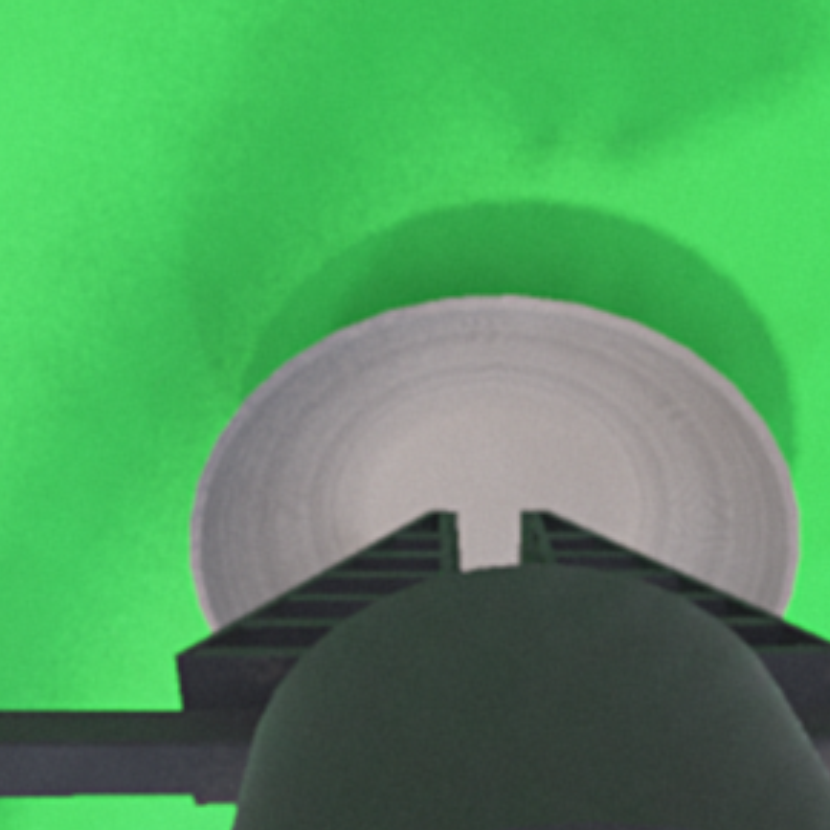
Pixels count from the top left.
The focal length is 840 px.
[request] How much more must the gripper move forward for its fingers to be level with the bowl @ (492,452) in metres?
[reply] For the fingertips to be even with the bowl @ (492,452), the arm must advance 0.113 m.
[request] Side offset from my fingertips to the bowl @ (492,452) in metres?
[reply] The side offset from the fingertips to the bowl @ (492,452) works out to 0.010 m right.
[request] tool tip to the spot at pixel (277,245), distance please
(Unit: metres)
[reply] The gap between the jaw tips and the spot at pixel (277,245) is about 0.127 m.
